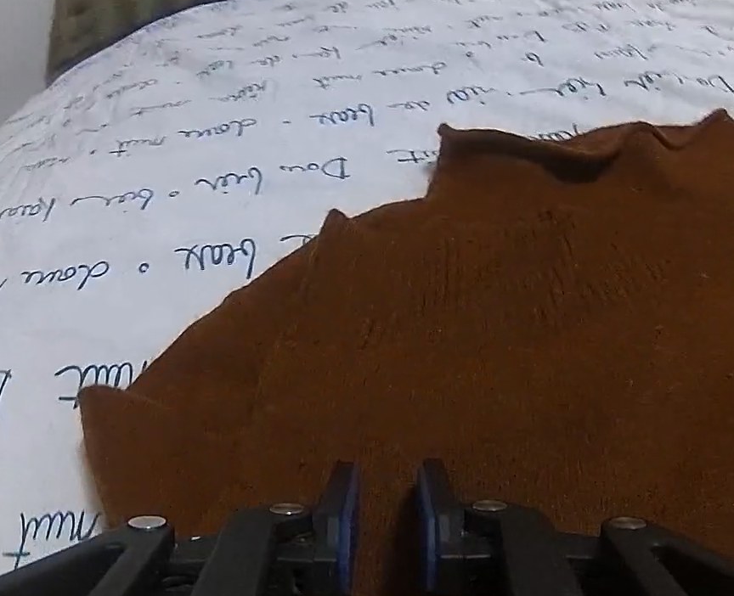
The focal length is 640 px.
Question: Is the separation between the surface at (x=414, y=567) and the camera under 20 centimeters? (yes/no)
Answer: Yes.

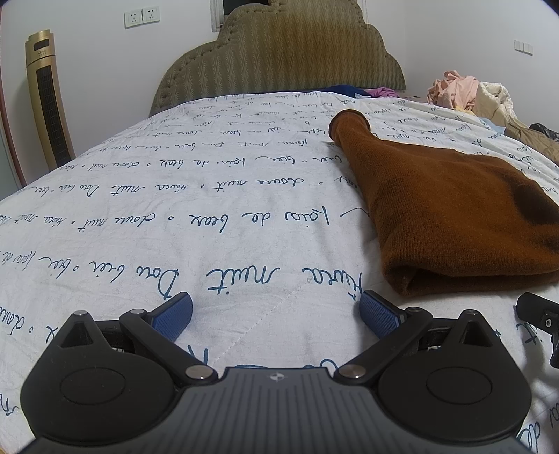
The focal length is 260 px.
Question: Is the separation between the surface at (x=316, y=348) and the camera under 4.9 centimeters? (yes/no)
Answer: No.

